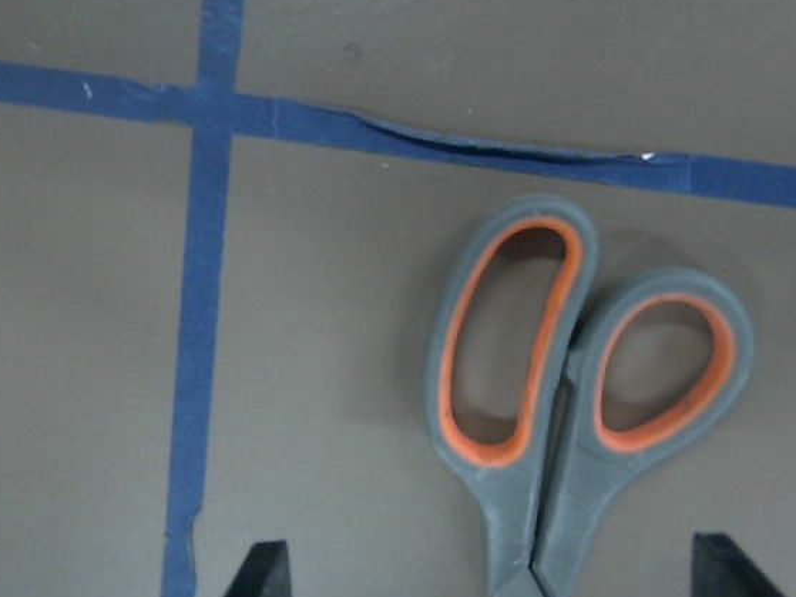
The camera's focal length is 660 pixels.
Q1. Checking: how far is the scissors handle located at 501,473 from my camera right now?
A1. 0.169 m

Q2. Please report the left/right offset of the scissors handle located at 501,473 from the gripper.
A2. Right 0.004 m

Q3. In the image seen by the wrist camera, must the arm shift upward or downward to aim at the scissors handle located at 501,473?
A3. Up

